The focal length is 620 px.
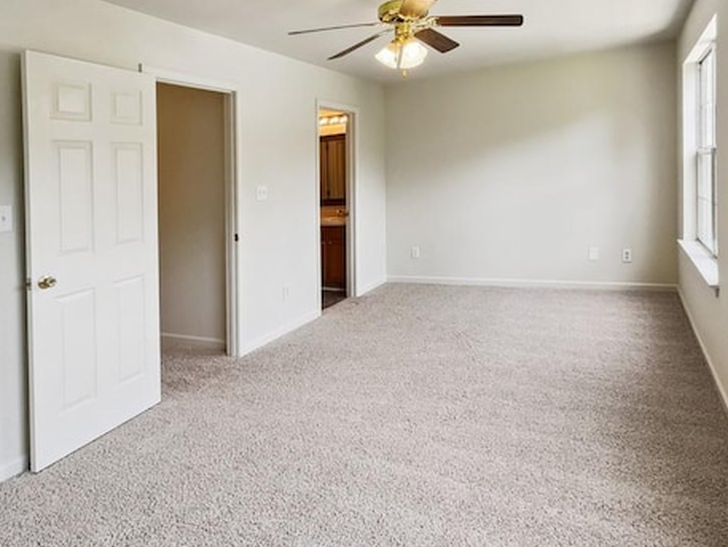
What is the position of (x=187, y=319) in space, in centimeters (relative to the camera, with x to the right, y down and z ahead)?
(-147, 39, 519)

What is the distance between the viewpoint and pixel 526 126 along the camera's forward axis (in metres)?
6.98

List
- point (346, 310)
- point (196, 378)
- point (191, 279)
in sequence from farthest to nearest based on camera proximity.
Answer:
point (346, 310) → point (191, 279) → point (196, 378)

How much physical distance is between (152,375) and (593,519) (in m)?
2.60

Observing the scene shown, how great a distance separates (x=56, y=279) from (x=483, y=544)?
2331 millimetres

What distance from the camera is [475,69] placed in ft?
22.5

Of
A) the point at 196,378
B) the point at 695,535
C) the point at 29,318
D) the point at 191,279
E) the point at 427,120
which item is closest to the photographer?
the point at 695,535

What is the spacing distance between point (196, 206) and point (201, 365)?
1.32m

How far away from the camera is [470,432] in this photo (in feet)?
10.4

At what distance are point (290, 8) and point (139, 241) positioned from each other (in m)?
1.75

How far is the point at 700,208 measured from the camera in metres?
5.45

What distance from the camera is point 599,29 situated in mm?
5200

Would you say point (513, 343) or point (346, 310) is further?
point (346, 310)

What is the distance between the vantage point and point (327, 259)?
782cm

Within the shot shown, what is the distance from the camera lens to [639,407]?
3.39m

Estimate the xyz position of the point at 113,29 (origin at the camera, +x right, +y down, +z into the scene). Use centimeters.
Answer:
(-143, -139, 362)

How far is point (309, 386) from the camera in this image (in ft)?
13.1

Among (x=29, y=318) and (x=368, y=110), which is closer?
(x=29, y=318)

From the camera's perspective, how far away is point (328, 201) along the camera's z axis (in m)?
7.92

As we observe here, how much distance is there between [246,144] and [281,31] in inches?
34.3

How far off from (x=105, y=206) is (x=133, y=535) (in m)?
1.77

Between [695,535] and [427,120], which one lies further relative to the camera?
[427,120]

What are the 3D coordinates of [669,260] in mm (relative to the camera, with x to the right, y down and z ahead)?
(3266, -133, 6535)
